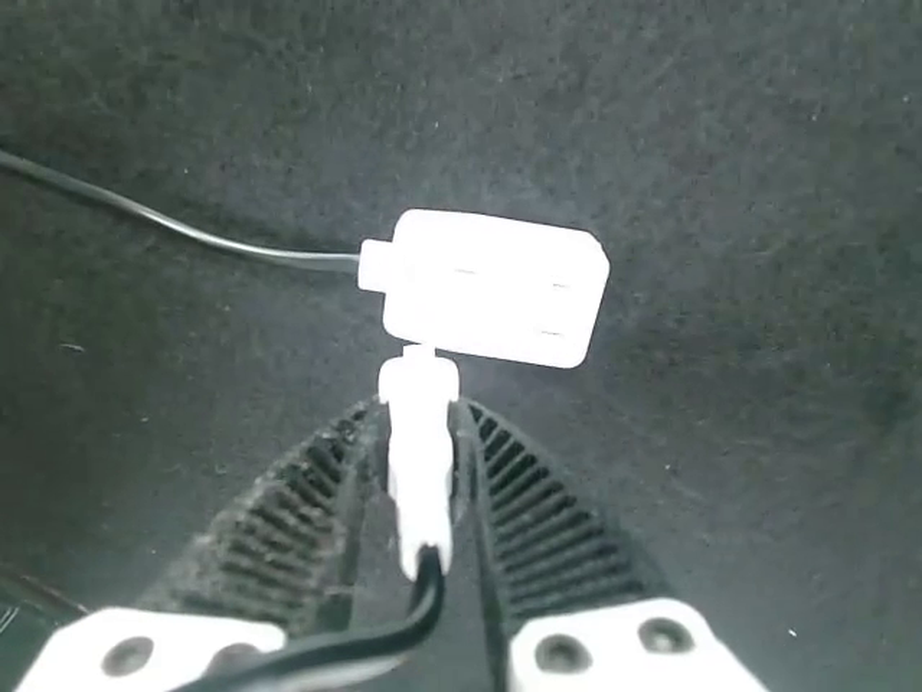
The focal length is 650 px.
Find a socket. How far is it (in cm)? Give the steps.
Location: (490, 286)
Edge pixels: (359, 266), (599, 304)
Size in pixels = sqrt((599 - 359)^2 + (304 - 266)^2) = 243 px
Real size ≈ 5.8 cm
Depth = focal length * real size / size in pixels = 650 * 5.8 / 243 = 15.5 cm
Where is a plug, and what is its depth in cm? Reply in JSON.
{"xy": [419, 483], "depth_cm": 11.9}
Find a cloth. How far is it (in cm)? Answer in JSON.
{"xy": [721, 130], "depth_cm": 15.0}
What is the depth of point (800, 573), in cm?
19.9
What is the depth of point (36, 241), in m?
0.166
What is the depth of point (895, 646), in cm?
21.1
